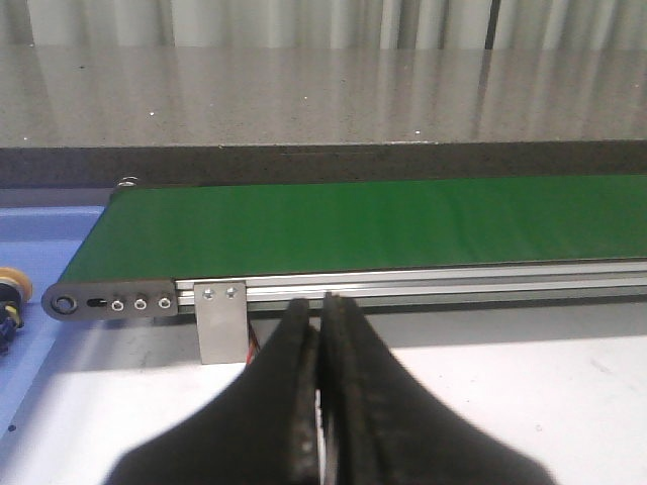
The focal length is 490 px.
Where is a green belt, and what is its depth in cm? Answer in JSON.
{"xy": [384, 223], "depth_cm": 39.6}
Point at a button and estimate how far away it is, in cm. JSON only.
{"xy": [11, 288], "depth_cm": 37.9}
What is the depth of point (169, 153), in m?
0.49
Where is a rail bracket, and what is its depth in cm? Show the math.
Location: (223, 321)
Opposite edges: (197, 324), (248, 321)
Span in pixels = sqrt((248 - 197)^2 + (324 - 321)^2) = 51 px
Actual span ≈ 3.4 cm
Depth = focal length * actual span / span in pixels = 490 * 3.4 / 51 = 32.7 cm
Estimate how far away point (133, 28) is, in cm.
104.0
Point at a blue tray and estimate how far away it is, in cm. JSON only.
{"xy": [45, 227], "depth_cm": 49.5}
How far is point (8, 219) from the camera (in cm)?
48.7
